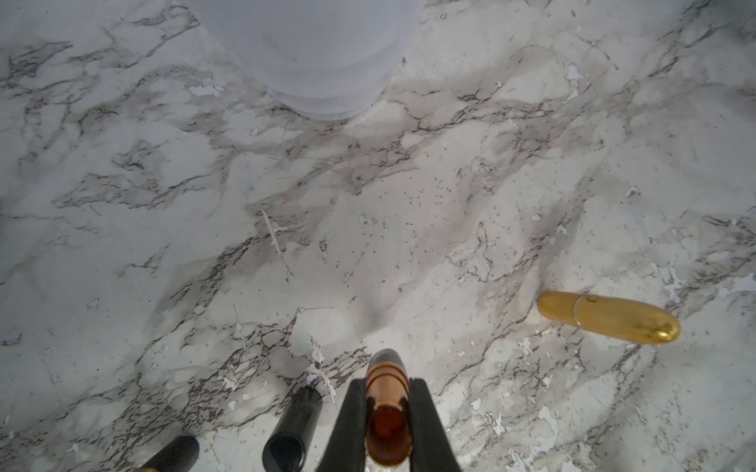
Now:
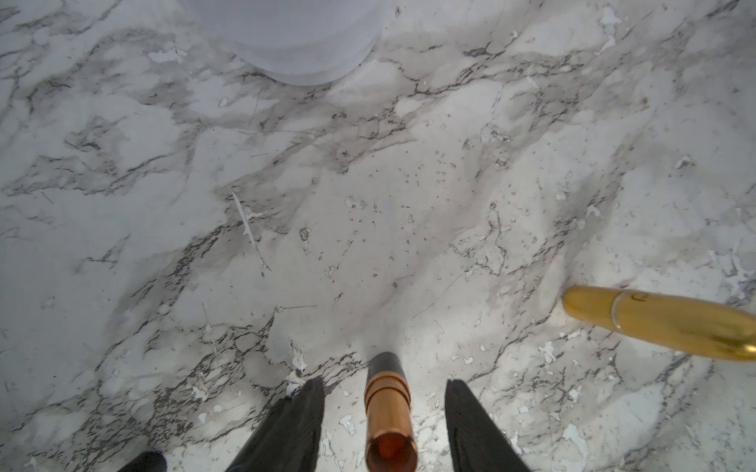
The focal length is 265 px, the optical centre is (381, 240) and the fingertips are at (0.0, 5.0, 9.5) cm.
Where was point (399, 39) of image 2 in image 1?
[404, 84]
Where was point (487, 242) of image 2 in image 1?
[476, 254]
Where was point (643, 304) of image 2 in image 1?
[595, 305]
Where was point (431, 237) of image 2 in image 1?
[430, 250]
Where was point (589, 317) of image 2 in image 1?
[558, 316]
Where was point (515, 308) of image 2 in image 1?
[499, 310]
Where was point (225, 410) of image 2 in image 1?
[252, 398]
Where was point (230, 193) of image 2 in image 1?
[260, 210]
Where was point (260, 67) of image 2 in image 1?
[287, 102]
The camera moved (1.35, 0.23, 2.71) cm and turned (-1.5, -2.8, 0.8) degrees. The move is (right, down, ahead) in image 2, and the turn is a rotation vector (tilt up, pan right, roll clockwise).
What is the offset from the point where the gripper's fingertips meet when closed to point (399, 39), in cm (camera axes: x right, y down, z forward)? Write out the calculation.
Match in image 1: (404, 84)
Lens distortion: small
Corrected for the turn = (404, 84) rotated by (1.5, 2.8, -0.8) degrees = (415, 73)
Shift in y = 73 - 39 = 34 px
Pixels from centre = 73 - 240 = -167 px
Depth = (focal length * move down - pixels from centre * move ahead) / shift = (265 * 0.23 - (-167) * 2.71) / 34 = (60.95 - (-452.57)) / 34 = 513.52 / 34 = 15.1 cm
Right of the camera ~ 1.0 cm
Down from the camera ~ -10.8 cm
From the fingertips = (right, down, depth) - fingertips = (1.0, -10.8, 15.1) - (0.0, 5.0, 9.5) = (1.0, -15.8, 5.6) cm
Between the fingers? no
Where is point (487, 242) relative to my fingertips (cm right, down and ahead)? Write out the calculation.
Match in image 1: (476, 254)
Lens distortion: small
Corrected for the turn = (476, 254) rotated by (1.5, 2.8, -0.8) degrees = (491, 246)
Shift in x = 491 - 487 = 4 px, too small to triangulate
Estimated depth ~ 14.8 cm
Right of the camera = (x - centre x) * depth / focal length = (487 - 381) * 14.8 / 265 = 5.9 cm
Down from the camera = (y - centre y) * depth / focal length = (242 - 240) * 14.8 / 265 = 0.1 cm
From the fingertips = (right, down, depth) - fingertips = (5.9, 0.1, 14.8) - (0.0, 5.0, 9.5) = (5.9, -4.9, 5.3) cm
Between the fingers? no
